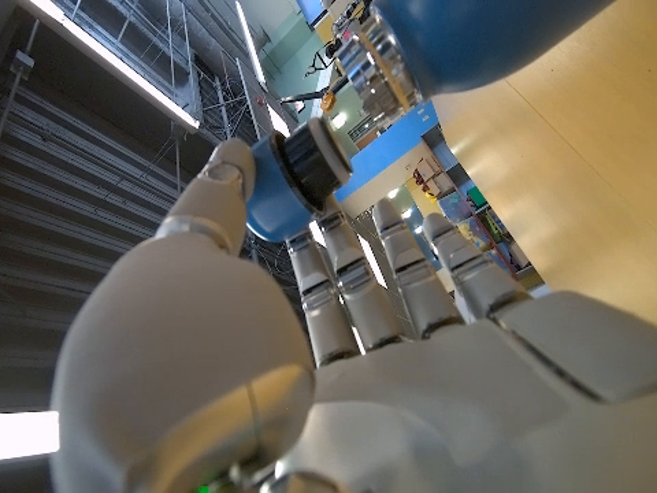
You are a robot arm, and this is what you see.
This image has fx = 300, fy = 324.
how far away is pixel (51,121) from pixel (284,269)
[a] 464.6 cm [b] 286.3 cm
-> [b]
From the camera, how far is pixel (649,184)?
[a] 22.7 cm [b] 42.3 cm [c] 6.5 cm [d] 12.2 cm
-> [b]
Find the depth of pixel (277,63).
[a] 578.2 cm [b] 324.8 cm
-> [a]
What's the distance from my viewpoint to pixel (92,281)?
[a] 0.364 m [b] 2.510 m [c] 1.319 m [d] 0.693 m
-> [b]
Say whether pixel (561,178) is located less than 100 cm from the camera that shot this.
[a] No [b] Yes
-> [b]
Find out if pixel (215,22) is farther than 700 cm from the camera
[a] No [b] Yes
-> [a]
